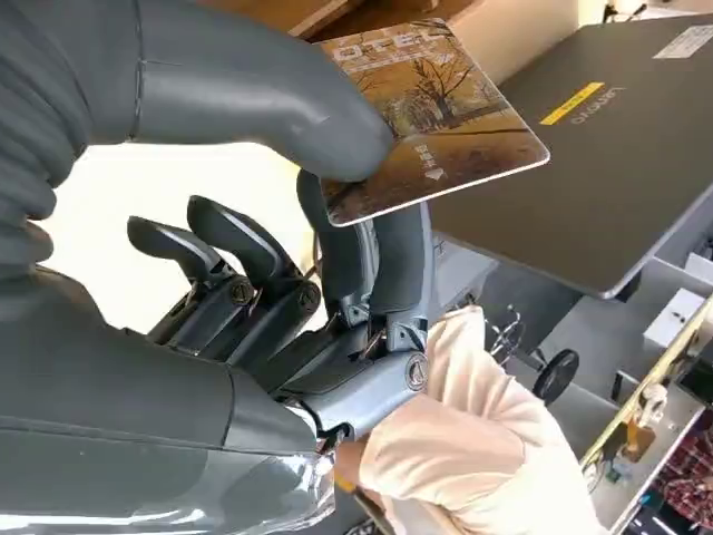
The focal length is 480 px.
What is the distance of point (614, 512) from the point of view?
229.2 cm

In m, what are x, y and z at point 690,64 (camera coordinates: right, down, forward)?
(0.274, -0.167, 0.378)

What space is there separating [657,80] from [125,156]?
0.401 meters

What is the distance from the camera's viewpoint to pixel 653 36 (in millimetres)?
442

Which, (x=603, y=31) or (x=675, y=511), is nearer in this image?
(x=603, y=31)

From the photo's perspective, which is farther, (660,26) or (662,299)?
(662,299)

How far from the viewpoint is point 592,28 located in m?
0.512

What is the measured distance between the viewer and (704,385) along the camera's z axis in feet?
9.140

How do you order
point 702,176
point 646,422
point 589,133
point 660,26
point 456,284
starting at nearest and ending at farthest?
point 702,176 → point 589,133 → point 660,26 → point 456,284 → point 646,422

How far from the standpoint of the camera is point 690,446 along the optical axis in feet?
8.526

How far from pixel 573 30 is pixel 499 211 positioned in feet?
1.103

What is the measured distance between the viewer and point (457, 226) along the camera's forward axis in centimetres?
33.2

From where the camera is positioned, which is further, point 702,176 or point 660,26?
point 660,26

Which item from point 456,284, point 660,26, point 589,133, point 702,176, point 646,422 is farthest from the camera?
point 646,422

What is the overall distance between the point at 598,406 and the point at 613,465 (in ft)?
0.993

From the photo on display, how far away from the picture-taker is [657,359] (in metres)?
2.638

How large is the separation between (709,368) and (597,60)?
3182mm

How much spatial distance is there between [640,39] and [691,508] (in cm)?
290.0

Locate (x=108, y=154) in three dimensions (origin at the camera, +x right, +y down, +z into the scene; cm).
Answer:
(-14.4, -6.6, 28.9)

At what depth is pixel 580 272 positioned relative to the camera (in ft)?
0.839

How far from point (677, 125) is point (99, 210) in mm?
387

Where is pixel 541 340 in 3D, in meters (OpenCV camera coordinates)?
(1.268, 0.498, 3.214)

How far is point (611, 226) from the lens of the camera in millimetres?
273
